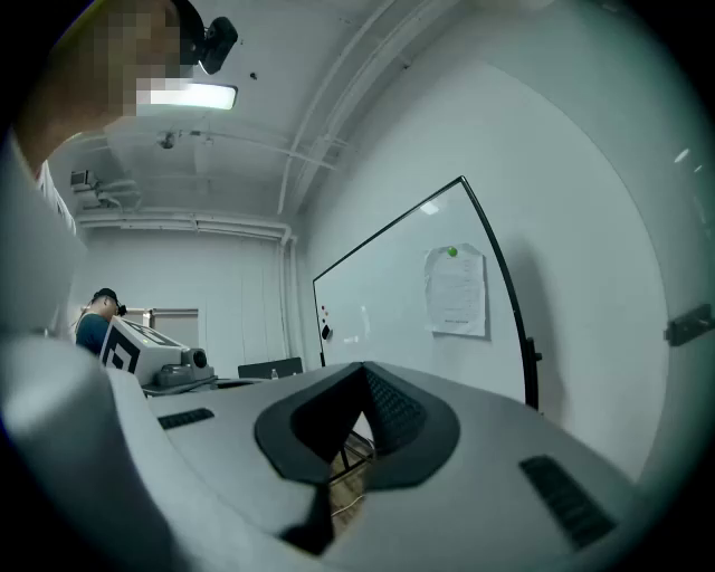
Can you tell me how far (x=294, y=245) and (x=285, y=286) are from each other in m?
0.635

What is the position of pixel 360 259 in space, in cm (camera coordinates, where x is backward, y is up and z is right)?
(-86.7, 12.2, 0.3)

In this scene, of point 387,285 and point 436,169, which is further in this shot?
point 436,169

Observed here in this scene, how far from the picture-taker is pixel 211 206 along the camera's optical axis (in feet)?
5.830

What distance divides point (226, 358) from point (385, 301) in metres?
1.982

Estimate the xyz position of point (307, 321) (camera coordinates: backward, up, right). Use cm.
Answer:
(-212.1, -49.5, -67.8)

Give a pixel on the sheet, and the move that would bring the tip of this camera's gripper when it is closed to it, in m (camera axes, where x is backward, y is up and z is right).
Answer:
[457, 291], offset (-0.396, 0.028, 0.323)

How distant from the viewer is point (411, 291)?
0.635 m

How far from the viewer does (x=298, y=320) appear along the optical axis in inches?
83.66

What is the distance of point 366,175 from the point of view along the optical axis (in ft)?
4.508

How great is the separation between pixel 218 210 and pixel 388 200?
2.280 meters

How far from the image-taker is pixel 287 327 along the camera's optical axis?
205.5 centimetres

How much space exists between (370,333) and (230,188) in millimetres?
2870

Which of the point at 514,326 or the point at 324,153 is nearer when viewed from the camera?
the point at 514,326

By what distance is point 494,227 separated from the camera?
629 mm

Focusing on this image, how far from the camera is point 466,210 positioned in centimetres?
47.6

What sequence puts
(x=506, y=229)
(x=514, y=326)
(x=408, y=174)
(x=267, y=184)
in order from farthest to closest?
(x=267, y=184)
(x=408, y=174)
(x=506, y=229)
(x=514, y=326)

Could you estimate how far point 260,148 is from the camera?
1.627m
